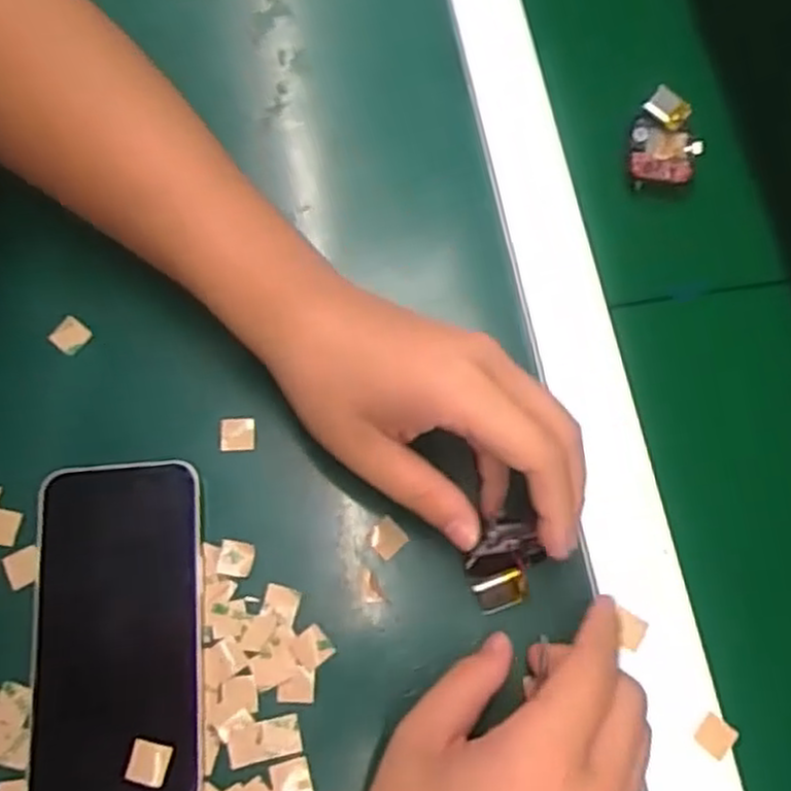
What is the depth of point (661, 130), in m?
0.403
